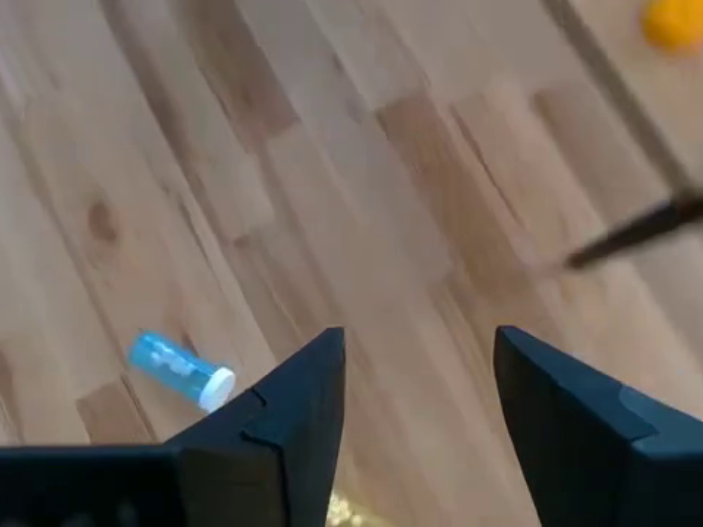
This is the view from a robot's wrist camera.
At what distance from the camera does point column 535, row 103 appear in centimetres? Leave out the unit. 30.0
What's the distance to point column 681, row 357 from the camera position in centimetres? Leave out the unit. 27.0
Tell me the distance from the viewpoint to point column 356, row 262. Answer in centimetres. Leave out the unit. 30.5
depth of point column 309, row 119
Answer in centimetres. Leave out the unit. 32.1
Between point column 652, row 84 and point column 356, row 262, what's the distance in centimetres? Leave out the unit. 22.3
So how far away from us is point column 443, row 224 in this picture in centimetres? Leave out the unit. 30.0
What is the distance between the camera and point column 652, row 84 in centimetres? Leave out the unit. 29.1
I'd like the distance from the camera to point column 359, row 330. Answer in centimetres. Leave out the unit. 29.9
